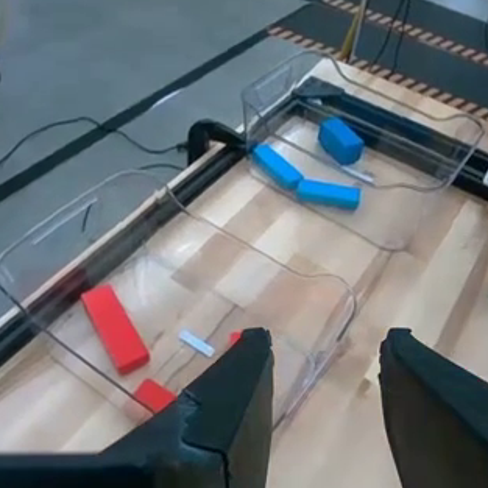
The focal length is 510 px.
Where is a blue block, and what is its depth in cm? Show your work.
Pixel: (342, 142)
Edge pixels: (321, 123), (358, 160)
Span in pixels = sqrt((358 - 321)^2 + (160 - 123)^2) = 52 px
True span ≈ 7.0 cm
Depth = focal length * true span / span in pixels = 510 * 7.0 / 52 = 68.7 cm
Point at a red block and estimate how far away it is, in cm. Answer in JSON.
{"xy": [119, 337], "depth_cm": 45.3}
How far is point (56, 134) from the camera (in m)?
1.981
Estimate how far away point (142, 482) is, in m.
0.036
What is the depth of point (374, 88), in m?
0.801
